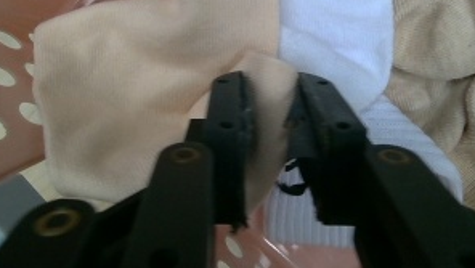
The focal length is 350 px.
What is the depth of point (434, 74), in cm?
12.2
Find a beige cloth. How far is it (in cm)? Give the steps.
Position in the image: (133, 55)
Edges: (35, 42), (274, 51)
Apparent size = sqrt((274 - 35)^2 + (51 - 42)^2) = 239 px
True size ≈ 7.4 cm
Distance from the camera = focal length * true size / apparent size = 350 * 7.4 / 239 = 10.8 cm
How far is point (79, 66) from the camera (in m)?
0.109
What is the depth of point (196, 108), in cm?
9.7
